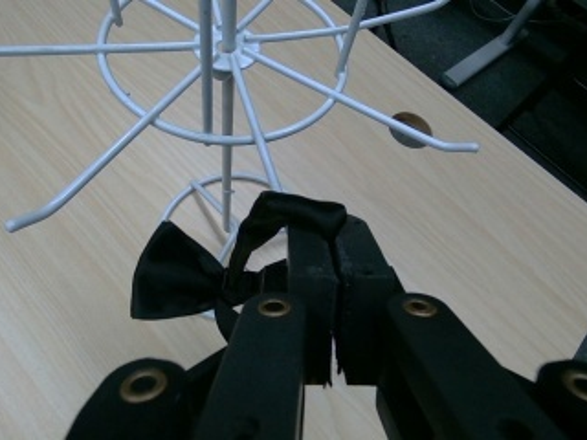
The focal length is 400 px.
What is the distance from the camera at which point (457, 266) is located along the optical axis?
14.50 inches

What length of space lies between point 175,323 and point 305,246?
245 millimetres

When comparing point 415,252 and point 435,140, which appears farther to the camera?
point 415,252

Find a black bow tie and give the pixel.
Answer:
[178,279]

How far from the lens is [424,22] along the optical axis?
151.6 centimetres

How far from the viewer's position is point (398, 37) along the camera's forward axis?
1.460 metres

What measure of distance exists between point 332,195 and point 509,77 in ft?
4.580

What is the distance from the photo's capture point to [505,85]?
1.428 meters

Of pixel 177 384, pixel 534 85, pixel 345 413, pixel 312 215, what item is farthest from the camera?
pixel 534 85

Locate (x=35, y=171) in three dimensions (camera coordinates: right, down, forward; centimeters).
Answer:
(-22.5, -4.2, 34.3)

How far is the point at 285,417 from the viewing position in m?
0.049

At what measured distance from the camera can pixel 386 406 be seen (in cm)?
7.4

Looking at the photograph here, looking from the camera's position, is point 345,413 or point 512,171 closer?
point 345,413

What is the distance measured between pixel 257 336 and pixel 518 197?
42.7cm

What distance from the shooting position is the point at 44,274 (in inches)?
12.04

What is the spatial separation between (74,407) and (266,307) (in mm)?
269

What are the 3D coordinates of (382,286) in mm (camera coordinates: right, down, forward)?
(17, 13, 78)

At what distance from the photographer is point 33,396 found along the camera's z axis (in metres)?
0.269
